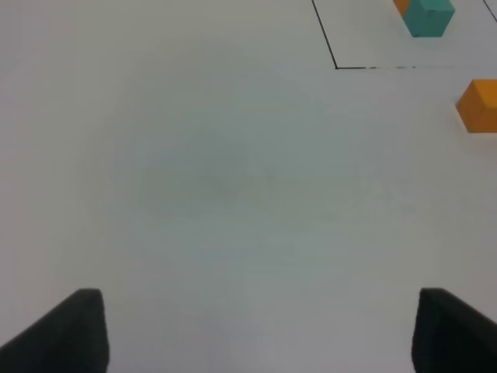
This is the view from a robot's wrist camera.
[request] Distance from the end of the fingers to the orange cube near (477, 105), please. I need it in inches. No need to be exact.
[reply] About 17 inches
